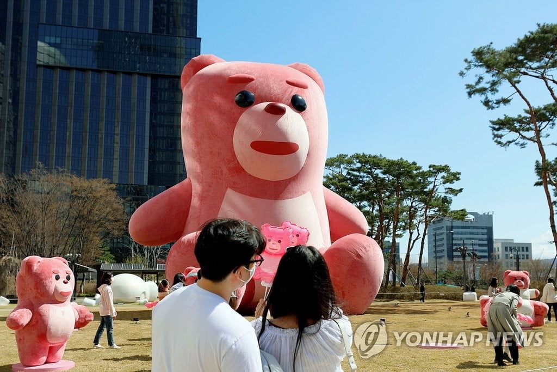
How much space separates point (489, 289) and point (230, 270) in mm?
10983

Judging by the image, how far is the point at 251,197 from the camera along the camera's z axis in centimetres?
904

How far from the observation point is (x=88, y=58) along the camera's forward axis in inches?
2749

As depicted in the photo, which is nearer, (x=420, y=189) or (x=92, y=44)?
(x=420, y=189)

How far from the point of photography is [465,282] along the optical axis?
30531 mm

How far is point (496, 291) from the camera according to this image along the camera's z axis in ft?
37.8

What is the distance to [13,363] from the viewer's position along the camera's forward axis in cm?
738

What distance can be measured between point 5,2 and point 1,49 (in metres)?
6.87

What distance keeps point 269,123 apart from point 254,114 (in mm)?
293

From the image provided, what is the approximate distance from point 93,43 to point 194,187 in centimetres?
6657

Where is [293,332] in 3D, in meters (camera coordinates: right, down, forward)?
(0.07, 0.65, 2.44)

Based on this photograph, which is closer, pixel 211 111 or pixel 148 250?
pixel 211 111

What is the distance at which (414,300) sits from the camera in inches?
1062

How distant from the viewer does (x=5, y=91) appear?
222 feet

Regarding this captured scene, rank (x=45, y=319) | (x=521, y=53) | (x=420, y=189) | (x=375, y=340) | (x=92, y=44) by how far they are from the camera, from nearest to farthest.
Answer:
(x=45, y=319) < (x=375, y=340) < (x=521, y=53) < (x=420, y=189) < (x=92, y=44)

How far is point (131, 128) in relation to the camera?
70812 mm

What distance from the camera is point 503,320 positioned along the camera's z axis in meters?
6.93

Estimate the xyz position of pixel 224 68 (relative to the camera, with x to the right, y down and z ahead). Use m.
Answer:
(-0.91, -1.99, 9.38)

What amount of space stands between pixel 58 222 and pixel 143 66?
142 ft

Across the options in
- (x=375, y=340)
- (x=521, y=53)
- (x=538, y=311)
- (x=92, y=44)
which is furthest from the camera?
(x=92, y=44)

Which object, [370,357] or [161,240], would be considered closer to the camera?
[370,357]

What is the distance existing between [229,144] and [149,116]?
2584 inches

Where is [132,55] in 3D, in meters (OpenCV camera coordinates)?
(-18.68, -16.69, 70.88)
